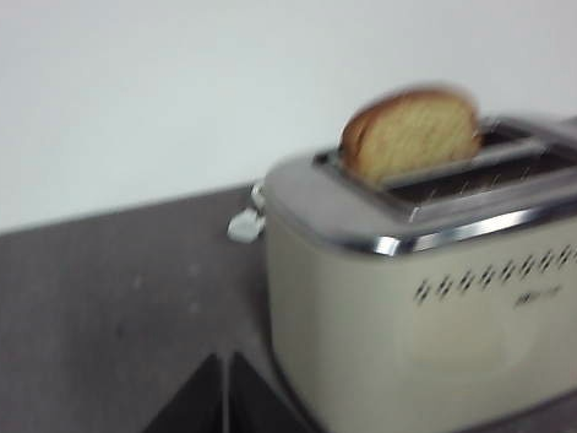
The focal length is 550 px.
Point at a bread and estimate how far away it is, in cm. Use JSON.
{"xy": [425, 126], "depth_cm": 38.6}
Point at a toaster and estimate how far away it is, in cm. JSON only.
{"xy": [439, 296], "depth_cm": 31.3}
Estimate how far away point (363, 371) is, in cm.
34.0
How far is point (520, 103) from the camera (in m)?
0.930
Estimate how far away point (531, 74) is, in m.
0.908
